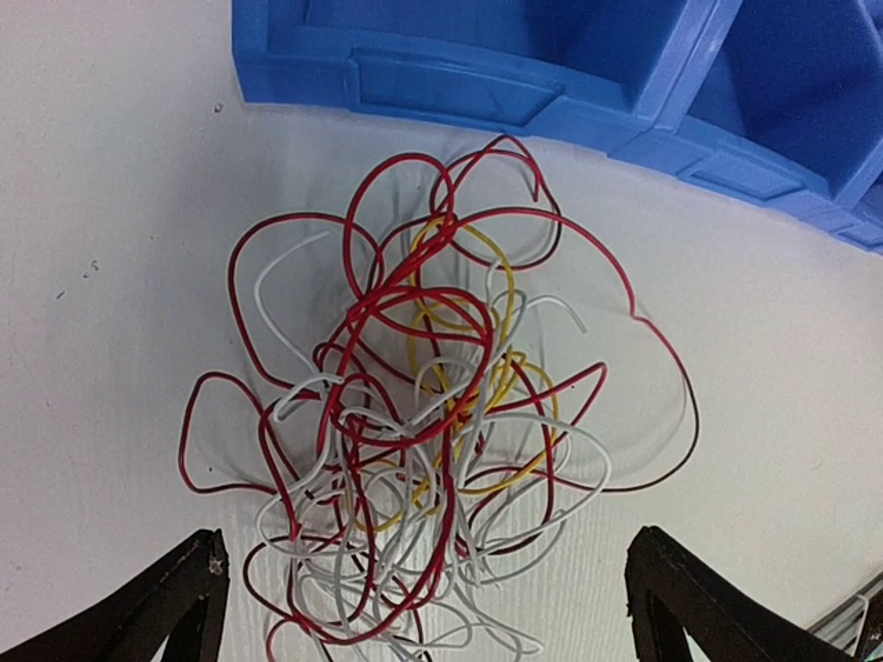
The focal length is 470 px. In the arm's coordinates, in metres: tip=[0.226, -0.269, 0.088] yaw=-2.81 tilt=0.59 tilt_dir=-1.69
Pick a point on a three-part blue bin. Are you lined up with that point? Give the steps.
Three-part blue bin: pixel (749, 99)
Where the gripper would land: (367, 478)
Error right in the picture ≈ 0.241 m
Error up in the picture ≈ 0.214 m
Picture right, in the arm's axes = (cos(yaw), sin(yaw)) = (cos(-2.81), sin(-2.81)) = (-0.946, -0.326)
Picture up, in the arm's axes = (-sin(yaw), cos(yaw)) = (0.326, -0.946)
Move = error right · picture right + error up · picture up = 0.241 · (-0.946, -0.326) + 0.214 · (0.326, -0.946) = (-0.158, -0.281) m
Target = tip + move = (0.226, -0.269) + (-0.158, -0.281) = (0.068, -0.550) m
Length of the move = √((-0.158)² + (-0.281)²) = 0.322 m
Lined up (within 0.02 m)? 0.322 ≥ 0.02, so no
